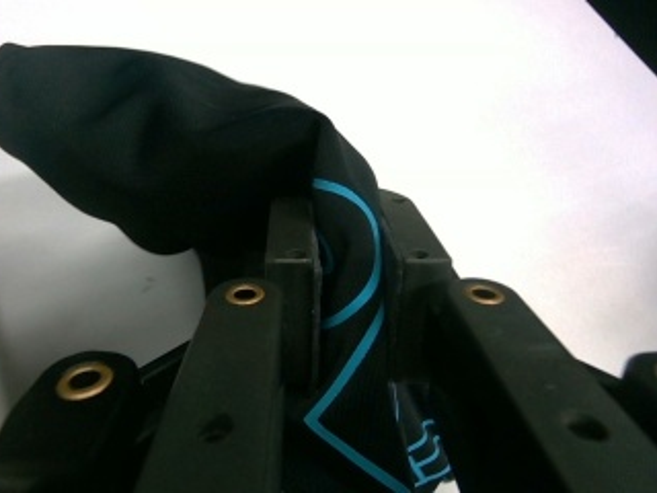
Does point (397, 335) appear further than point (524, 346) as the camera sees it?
Yes

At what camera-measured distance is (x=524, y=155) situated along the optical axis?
1.180 feet

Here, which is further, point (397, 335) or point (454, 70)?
point (454, 70)

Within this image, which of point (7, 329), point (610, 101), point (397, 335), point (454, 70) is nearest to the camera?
point (397, 335)

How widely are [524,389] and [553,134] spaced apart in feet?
1.263

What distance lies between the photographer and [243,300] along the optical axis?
0.075 m

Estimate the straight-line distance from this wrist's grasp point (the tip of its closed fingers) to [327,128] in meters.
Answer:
0.023

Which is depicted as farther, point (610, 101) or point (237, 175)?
point (610, 101)

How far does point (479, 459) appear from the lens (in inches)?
2.60

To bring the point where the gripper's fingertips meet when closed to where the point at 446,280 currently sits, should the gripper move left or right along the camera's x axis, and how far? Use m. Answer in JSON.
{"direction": "right", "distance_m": 0.023}

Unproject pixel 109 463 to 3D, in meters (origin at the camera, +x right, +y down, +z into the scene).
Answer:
(-0.027, 0.026, 0.053)

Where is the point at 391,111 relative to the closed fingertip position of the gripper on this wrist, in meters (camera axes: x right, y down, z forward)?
(0.047, -0.095, 0.224)

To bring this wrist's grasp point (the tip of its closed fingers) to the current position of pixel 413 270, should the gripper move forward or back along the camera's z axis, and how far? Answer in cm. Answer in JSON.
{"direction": "back", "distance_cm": 2.5}

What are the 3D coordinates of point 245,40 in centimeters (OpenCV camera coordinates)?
(-6.0, -14.8, 31.7)

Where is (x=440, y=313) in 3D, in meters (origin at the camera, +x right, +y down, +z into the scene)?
(0.020, 0.012, 0.080)

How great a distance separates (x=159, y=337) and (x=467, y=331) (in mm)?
167

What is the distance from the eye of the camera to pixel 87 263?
20.6 cm

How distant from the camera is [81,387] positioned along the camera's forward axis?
0.061 meters

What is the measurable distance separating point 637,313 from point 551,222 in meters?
0.082

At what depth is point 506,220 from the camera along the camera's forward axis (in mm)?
315

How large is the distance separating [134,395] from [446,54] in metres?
0.404

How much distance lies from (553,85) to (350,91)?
22.2 cm

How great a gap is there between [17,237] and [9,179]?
1.32 inches

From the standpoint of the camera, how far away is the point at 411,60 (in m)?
0.372

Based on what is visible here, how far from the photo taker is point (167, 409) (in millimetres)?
54

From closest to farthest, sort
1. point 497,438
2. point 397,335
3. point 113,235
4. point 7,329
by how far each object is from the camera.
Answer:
point 497,438
point 397,335
point 7,329
point 113,235

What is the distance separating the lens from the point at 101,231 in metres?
0.215
